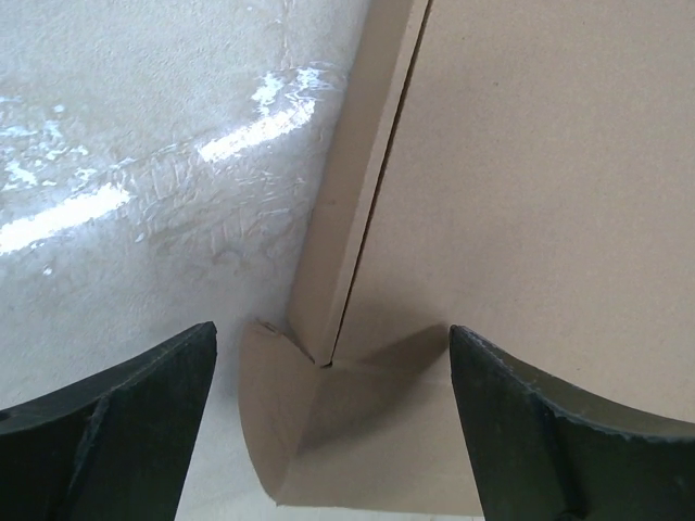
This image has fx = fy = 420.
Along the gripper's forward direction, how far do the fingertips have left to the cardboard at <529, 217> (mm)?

approximately 35 mm

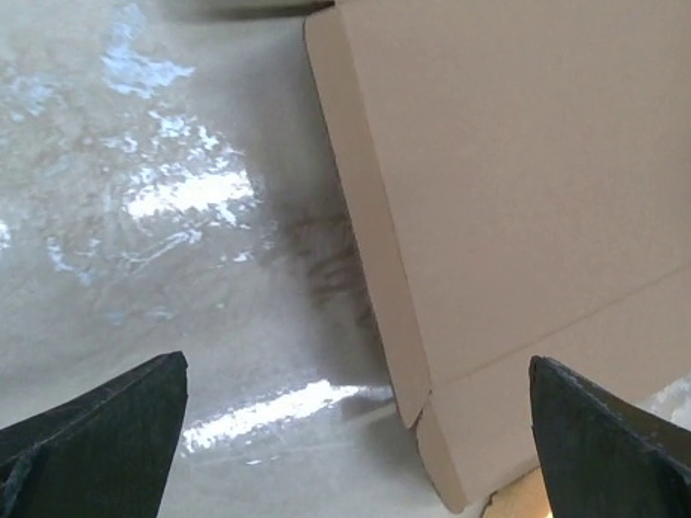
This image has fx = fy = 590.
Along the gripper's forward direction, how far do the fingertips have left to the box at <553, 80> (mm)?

approximately 198 mm

